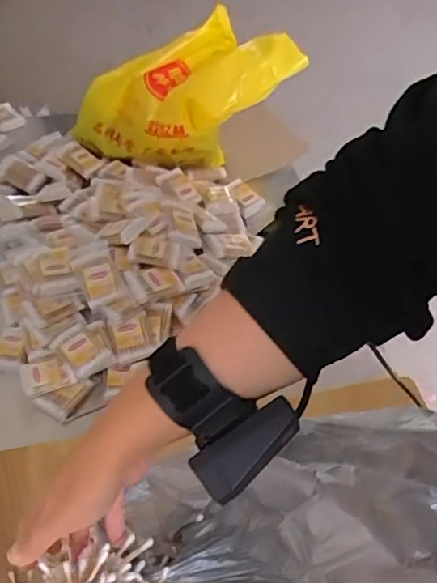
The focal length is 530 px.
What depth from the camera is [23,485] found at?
585 millimetres

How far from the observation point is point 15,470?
599 mm

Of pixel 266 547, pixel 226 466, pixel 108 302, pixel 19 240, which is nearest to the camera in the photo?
pixel 226 466

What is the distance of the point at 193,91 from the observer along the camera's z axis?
100.1cm

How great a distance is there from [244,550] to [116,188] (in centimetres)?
71.8

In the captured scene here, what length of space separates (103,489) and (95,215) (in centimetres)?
66.5

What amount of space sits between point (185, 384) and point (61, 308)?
53.8 cm

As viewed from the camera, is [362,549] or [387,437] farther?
[387,437]

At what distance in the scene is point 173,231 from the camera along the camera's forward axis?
868 millimetres

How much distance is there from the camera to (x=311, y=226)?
27.8 centimetres

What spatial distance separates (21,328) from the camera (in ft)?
2.668

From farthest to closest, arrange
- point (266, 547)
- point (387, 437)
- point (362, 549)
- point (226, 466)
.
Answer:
point (387, 437) > point (266, 547) > point (362, 549) > point (226, 466)

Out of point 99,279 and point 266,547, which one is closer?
point 266,547

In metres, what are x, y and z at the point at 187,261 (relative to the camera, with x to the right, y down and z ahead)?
(-0.048, -0.038, 0.849)

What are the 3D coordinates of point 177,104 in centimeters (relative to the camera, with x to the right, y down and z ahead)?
(-7.0, -30.5, 100.5)

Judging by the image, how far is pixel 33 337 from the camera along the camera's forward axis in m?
0.781

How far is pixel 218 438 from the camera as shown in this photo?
30.0cm

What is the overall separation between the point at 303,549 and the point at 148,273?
1.721 ft

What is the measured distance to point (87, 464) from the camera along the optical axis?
0.293 m

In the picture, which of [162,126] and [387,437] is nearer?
[387,437]

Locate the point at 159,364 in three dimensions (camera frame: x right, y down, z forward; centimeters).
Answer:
(-3.4, 4.4, 30.3)

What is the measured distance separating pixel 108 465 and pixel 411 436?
0.953 feet

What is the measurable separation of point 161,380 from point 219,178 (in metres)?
0.854
